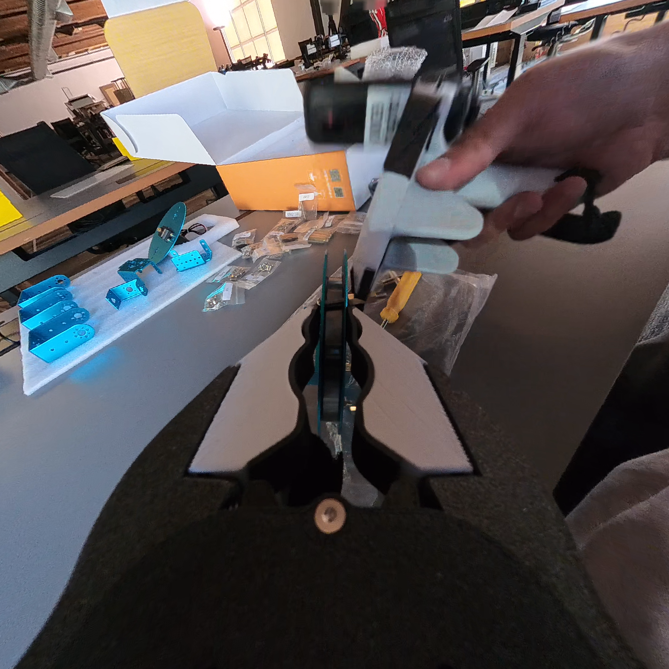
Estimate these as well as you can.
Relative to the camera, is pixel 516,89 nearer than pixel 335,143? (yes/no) Yes.
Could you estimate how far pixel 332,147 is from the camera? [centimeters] 52.4
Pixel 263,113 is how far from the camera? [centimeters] 73.4
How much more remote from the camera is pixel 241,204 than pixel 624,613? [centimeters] 44.5
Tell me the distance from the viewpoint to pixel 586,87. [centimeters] 14.2
